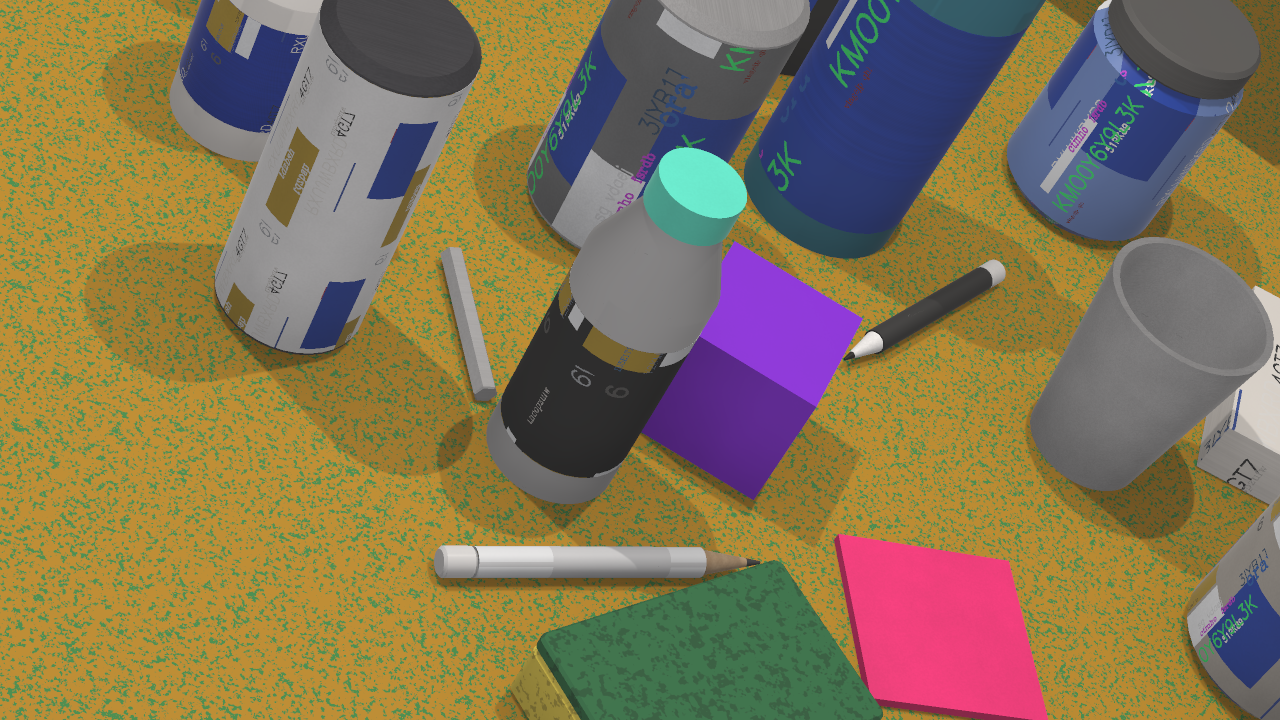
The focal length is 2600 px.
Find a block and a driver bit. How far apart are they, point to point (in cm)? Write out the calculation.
Block: at (752, 373), depth ≈ 89.3 cm
Driver bit: at (468, 324), depth ≈ 92.0 cm
Difference across the image ≈ 10.1 cm
Depth difference = 92.0 - 89.3 = 2.7 cm
Total distance = √(difference across the image² + depth difference²) = √(10.1² + 2.7²) = 10.5 cm
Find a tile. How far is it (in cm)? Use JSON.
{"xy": [938, 631], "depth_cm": 91.6}
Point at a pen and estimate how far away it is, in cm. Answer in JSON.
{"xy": [929, 309], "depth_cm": 101.9}
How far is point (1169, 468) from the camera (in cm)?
102.7
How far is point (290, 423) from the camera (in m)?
0.869
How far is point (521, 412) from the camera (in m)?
0.874
